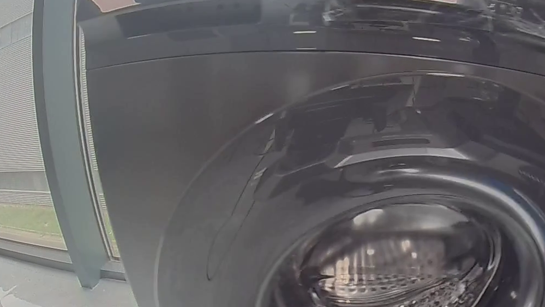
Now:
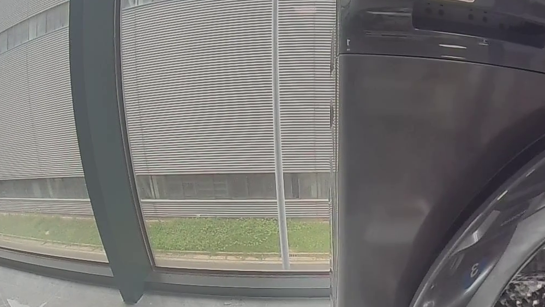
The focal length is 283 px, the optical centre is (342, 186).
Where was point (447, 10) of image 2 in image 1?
[145, 13]
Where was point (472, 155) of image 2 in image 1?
[193, 150]
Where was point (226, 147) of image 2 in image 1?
hidden
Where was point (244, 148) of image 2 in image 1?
hidden
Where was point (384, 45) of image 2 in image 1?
[108, 57]
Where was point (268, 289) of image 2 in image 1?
hidden
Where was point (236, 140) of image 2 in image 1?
hidden
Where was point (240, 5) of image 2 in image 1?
hidden
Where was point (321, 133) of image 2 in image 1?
hidden
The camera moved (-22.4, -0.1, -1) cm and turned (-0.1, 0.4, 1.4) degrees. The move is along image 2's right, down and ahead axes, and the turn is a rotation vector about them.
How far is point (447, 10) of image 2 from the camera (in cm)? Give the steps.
Match in image 1: (145, 13)
Lens distortion: too large to triangulate
Depth by eye ≈ 17.3 cm
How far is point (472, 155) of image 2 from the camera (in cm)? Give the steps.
Match in image 1: (193, 150)
Lens distortion: too large to triangulate
Depth by eye ≈ 21.5 cm
